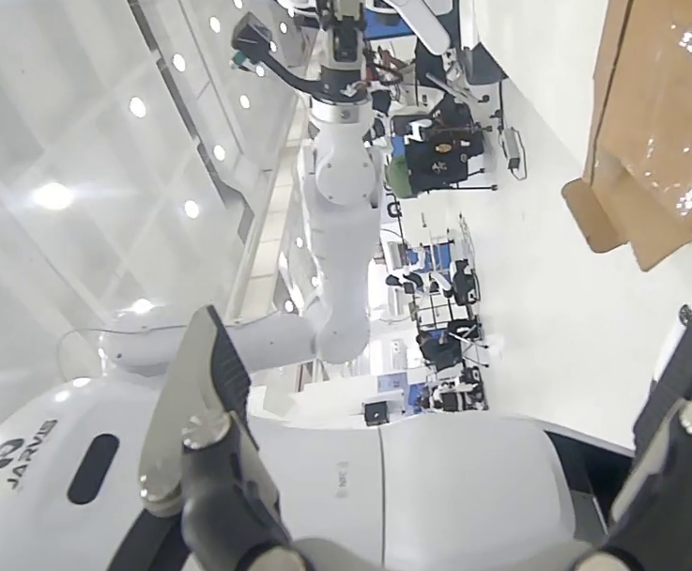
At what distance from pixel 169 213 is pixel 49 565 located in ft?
19.978

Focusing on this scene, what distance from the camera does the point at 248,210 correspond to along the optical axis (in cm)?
718.8

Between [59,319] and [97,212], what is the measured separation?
3.859 ft

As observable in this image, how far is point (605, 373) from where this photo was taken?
197.1cm

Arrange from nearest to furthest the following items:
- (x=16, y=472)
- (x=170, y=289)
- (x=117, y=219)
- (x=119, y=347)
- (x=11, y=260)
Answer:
(x=16, y=472)
(x=119, y=347)
(x=11, y=260)
(x=117, y=219)
(x=170, y=289)

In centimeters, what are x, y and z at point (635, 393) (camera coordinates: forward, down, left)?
(169.5, 44.1, -120.2)

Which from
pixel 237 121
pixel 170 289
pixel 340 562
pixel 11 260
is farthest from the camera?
pixel 237 121

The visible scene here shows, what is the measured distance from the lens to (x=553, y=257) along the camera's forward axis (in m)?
2.417

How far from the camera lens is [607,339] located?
1.866 m

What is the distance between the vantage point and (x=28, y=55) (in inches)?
179.76

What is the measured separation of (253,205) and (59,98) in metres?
2.849

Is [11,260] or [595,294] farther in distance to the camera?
[11,260]

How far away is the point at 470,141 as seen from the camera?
389.6 centimetres

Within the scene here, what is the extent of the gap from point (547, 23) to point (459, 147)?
3829 millimetres

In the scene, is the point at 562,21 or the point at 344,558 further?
the point at 562,21

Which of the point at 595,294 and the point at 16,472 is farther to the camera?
the point at 595,294

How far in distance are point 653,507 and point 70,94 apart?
19.508 ft

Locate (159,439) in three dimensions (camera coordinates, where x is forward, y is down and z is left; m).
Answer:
(0.094, 0.029, 0.035)

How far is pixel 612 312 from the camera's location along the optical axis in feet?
5.839

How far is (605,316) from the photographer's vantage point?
186.5 cm

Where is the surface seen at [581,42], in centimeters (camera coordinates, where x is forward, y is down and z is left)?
(29.2, -17.4, -16.8)

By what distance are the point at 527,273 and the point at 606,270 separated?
4.113 feet

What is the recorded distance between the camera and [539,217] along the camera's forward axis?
258.2cm
